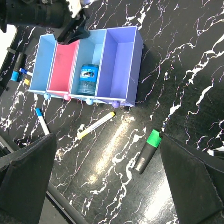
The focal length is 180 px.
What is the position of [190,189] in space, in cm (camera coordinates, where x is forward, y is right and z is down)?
(9.5, 4.1, 4.0)

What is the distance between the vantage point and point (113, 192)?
443 millimetres

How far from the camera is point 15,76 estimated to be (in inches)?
25.22

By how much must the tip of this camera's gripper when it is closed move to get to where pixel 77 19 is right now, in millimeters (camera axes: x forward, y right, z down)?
(208, -63, -202)

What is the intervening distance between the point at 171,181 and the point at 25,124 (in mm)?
586

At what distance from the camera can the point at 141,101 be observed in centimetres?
44.3

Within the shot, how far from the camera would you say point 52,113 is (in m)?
0.560

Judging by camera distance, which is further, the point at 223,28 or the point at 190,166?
the point at 223,28

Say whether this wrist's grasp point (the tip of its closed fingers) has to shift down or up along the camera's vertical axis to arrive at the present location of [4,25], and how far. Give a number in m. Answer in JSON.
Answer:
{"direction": "up", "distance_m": 0.165}

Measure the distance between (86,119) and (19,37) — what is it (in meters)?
0.449

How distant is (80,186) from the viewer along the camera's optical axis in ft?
1.591

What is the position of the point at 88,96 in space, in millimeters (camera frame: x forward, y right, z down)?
(416, -54, -35)

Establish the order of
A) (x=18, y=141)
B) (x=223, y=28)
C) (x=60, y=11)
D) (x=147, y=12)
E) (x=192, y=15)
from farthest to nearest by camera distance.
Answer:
(x=18, y=141)
(x=147, y=12)
(x=192, y=15)
(x=223, y=28)
(x=60, y=11)

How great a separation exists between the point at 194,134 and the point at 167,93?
10.6cm

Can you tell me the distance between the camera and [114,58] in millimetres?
472

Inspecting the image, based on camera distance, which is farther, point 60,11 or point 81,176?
point 81,176

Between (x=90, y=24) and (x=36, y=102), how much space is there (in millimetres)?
298

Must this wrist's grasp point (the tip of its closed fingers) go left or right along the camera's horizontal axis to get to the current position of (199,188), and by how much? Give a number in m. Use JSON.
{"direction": "right", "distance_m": 0.045}

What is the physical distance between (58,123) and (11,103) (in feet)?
0.771

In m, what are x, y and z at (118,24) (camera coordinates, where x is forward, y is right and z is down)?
(0.499, 0.018, -0.237)

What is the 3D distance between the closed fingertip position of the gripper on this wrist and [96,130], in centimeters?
34.0

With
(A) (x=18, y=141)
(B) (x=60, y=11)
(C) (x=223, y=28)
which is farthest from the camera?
(A) (x=18, y=141)

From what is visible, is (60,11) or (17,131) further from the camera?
(17,131)

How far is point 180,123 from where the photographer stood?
1.309ft

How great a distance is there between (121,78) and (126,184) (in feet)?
0.852

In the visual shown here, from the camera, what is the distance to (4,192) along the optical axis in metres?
0.076

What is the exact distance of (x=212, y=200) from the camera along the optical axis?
0.075 meters
